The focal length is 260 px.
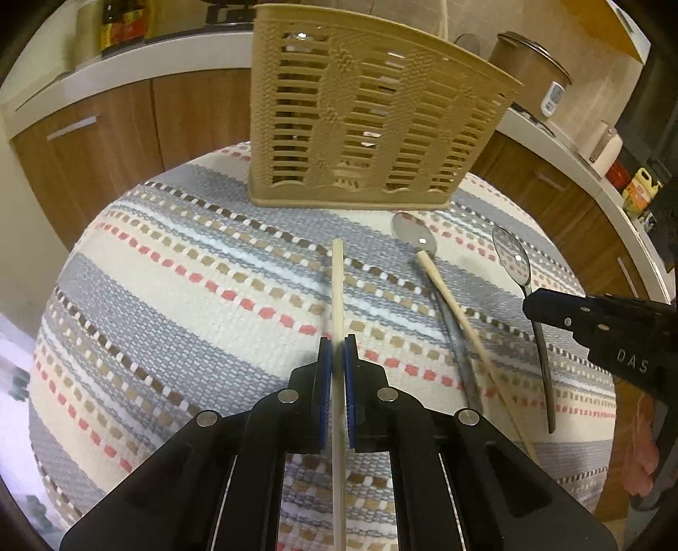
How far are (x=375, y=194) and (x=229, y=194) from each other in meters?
0.117

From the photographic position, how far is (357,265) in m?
0.177

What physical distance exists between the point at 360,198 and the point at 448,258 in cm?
8.6

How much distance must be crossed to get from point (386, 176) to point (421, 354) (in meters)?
0.128

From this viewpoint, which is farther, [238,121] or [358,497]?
[238,121]

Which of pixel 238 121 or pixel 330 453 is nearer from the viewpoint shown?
pixel 330 453

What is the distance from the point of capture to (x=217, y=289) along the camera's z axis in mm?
147

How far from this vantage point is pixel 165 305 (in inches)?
5.25

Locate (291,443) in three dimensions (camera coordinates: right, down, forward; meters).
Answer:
(-0.014, 0.048, 0.066)

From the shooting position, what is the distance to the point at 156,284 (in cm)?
13.8

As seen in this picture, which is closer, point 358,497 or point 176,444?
point 176,444

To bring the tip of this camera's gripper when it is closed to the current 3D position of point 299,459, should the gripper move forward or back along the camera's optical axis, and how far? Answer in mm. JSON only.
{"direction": "back", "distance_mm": 22}

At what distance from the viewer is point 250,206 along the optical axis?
0.186 meters

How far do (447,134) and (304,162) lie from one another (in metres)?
0.105

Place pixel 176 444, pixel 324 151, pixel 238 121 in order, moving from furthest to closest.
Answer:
pixel 238 121
pixel 324 151
pixel 176 444

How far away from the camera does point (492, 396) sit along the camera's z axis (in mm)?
144

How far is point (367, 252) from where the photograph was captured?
0.184 metres

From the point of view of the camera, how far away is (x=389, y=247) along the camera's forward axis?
0.628ft

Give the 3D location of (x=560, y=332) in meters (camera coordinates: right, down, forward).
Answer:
(0.222, 0.052, 0.188)

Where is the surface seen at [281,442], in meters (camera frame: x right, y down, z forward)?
(-0.016, 0.045, 0.062)

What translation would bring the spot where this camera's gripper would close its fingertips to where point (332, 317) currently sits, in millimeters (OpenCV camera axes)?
(-3, -14, 15)

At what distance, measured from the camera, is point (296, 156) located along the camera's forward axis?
0.159 metres

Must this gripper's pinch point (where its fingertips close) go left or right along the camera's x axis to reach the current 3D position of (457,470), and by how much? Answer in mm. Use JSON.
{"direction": "right", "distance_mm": 34}

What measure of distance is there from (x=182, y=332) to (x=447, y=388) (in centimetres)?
16.2

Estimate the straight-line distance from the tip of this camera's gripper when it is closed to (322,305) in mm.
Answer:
34

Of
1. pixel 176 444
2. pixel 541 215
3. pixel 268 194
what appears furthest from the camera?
pixel 541 215

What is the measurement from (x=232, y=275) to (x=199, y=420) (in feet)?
0.343
